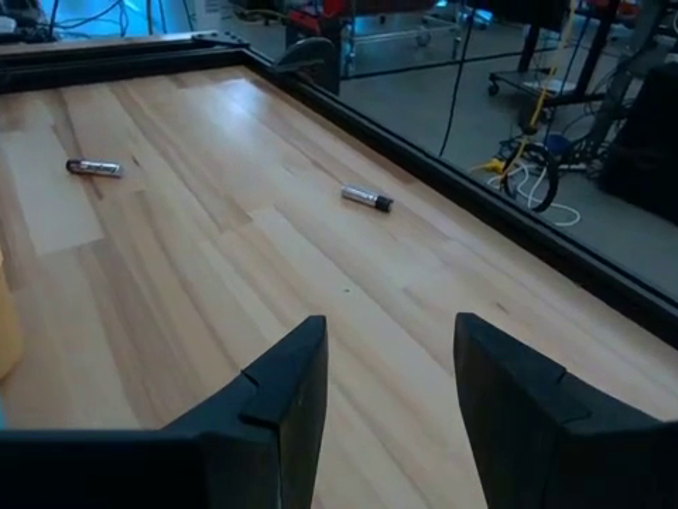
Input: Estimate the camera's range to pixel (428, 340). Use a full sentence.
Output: Relative to the camera, pixel (428, 340) sits at a depth of 0.263m.
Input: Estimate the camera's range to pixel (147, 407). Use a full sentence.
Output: Relative to the camera, pixel (147, 407) sits at a depth of 0.215m.
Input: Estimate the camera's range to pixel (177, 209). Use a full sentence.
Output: Relative to the camera, pixel (177, 209) sits at a depth of 0.344m.
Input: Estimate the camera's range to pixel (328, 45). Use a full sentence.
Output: Relative to the camera, pixel (328, 45) sits at a depth of 0.573m.
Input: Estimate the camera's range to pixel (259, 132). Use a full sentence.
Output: Relative to the camera, pixel (259, 132) sits at a depth of 0.461m.
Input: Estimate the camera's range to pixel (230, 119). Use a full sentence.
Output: Relative to the camera, pixel (230, 119) sits at a depth of 0.480m.
